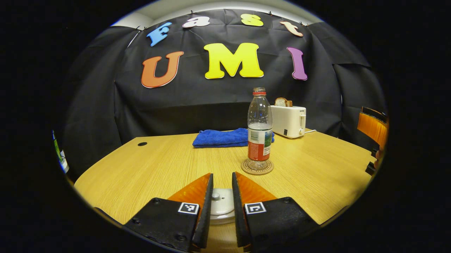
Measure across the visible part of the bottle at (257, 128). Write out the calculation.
Physical size ≈ 5.1 cm
Endpoints: (248, 128), (272, 128)
Size in the image = 272 - 248 = 24 px
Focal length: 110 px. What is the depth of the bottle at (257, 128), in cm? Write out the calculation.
Depth = focal length × physical size / size in the image = 110 × 5.1 / 24 = 23.4 cm
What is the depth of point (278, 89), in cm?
56.0
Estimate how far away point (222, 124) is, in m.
0.597
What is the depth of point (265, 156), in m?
0.237
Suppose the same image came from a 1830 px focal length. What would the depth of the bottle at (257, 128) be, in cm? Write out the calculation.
Depth = focal length × physical size / size in the image = 1830 × 5.1 / 24 = 388.9 cm
